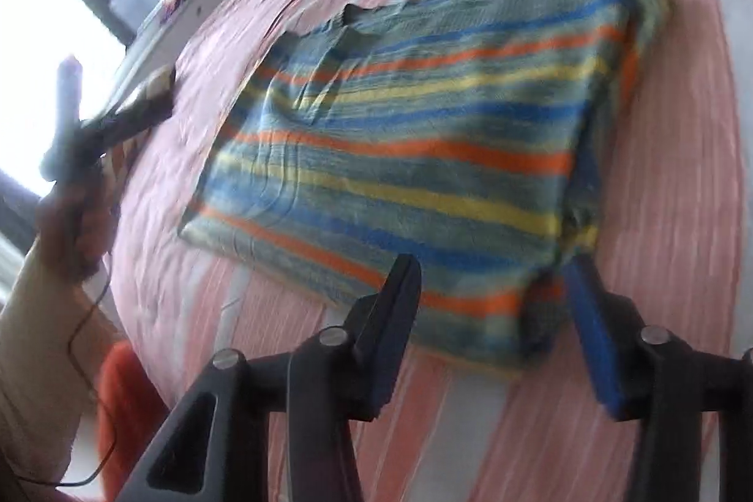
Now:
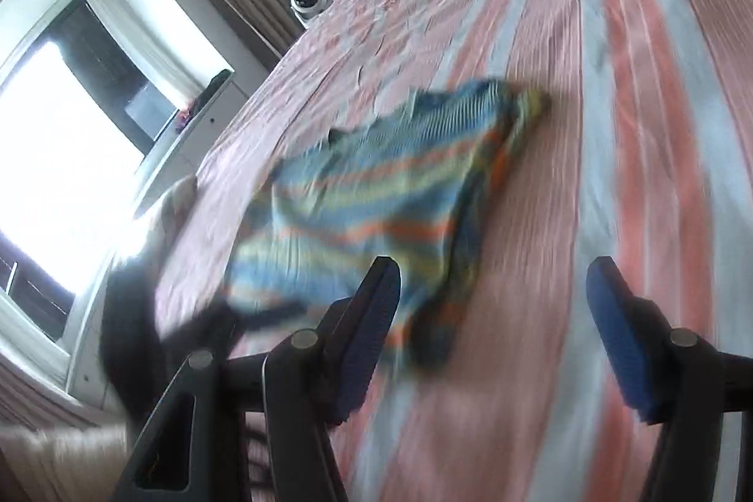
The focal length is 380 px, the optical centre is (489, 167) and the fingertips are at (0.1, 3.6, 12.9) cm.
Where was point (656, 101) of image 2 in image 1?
out of view
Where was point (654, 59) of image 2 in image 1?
out of view
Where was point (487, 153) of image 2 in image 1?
[607, 55]
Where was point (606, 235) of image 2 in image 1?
out of view
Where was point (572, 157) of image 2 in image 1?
[721, 85]
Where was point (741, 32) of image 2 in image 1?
out of view
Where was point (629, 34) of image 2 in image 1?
out of view
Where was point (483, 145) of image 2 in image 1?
[601, 43]
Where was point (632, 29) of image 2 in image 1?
out of view
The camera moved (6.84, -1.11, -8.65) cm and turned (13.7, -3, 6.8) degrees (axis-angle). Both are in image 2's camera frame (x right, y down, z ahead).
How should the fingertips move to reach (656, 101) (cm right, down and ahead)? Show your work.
Match in image 1: out of view, so can't triangulate
Estimated depth ~ 23.1 cm
Right of the camera ~ 11.0 cm
Down from the camera ~ -4.3 cm
From the fingertips = (right, down, depth) - fingertips = (11.0, -4.3, 23.1) - (0.1, 3.6, 12.9) = (10.9, -7.9, 10.2) cm
Between the fingers? no
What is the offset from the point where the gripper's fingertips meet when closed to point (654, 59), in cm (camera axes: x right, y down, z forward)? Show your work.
Match in image 1: out of view, so can't triangulate
Estimated depth ~ 25.1 cm
Right of the camera ~ 12.0 cm
Down from the camera ~ -7.9 cm
From the fingertips = (right, down, depth) - fingertips = (12.0, -7.9, 25.1) - (0.1, 3.6, 12.9) = (11.9, -11.5, 12.2) cm
Between the fingers? no
